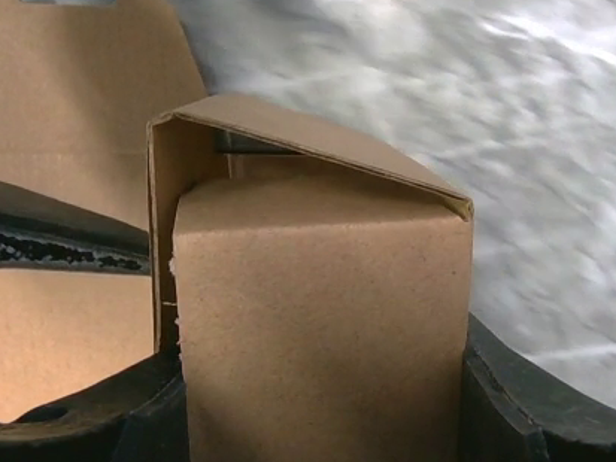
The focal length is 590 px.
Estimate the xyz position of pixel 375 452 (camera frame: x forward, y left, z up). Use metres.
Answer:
(0.103, -0.012, -0.039)

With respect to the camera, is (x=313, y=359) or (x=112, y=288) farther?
(x=112, y=288)

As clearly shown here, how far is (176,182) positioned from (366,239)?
0.117 feet

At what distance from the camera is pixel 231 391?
96 millimetres

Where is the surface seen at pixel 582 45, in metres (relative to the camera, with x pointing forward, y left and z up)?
(0.172, -0.084, 0.057)

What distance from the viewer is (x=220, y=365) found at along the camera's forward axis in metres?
0.095

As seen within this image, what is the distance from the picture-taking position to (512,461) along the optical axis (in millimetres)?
65

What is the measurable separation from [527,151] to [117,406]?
0.480ft

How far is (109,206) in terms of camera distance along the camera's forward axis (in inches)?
7.77

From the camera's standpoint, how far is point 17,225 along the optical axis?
0.330 feet

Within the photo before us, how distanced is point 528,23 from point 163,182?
0.128 meters

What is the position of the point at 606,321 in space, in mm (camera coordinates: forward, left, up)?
(191, -102, -31)

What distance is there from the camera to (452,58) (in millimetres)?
178

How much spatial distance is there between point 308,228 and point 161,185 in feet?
0.088

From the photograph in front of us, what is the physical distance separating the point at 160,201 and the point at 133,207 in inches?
3.98

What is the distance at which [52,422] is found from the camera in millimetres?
74

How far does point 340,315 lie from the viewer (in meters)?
0.097

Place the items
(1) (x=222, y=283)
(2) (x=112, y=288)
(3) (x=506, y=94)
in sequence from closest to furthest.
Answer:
(1) (x=222, y=283) → (3) (x=506, y=94) → (2) (x=112, y=288)

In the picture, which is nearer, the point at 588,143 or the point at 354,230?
the point at 354,230

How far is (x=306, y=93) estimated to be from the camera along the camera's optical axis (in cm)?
18.6

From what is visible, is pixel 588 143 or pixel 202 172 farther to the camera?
pixel 588 143

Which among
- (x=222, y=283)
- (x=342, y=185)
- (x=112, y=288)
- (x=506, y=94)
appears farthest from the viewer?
(x=112, y=288)

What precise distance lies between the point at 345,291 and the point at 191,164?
0.038 metres
